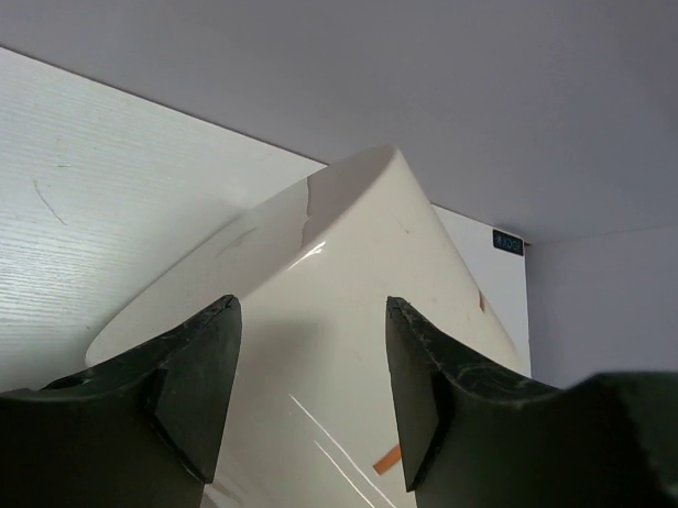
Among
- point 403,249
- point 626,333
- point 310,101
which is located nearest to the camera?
point 403,249

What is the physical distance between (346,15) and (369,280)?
19.1cm

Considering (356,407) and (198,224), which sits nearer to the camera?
(356,407)

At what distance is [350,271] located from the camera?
19.4cm

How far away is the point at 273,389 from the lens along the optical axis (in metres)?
0.18

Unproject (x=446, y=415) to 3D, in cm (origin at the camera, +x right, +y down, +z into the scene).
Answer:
(1.8, 2.6, 7.1)

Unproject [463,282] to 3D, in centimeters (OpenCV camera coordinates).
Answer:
(7.4, 1.7, 25.9)

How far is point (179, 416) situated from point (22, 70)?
369 millimetres

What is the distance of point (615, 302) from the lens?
2.477ft

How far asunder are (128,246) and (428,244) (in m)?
0.26

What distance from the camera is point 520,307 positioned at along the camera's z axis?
2.605 ft

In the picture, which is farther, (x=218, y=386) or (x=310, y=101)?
(x=310, y=101)

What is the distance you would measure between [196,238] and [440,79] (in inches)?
10.11

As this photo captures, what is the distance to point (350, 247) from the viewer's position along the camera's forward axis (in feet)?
0.64

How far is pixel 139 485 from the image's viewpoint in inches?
2.83

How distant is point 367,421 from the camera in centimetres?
20.0

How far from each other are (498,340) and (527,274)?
0.67m

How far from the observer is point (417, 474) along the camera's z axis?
0.305ft

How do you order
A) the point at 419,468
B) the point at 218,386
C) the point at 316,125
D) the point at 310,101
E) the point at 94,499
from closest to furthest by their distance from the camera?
1. the point at 94,499
2. the point at 419,468
3. the point at 218,386
4. the point at 310,101
5. the point at 316,125

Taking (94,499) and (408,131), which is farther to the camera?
(408,131)

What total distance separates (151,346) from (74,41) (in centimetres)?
32.6

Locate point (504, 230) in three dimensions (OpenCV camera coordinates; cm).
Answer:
(29.9, -4.3, 78.7)

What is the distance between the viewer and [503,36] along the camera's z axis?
300 millimetres
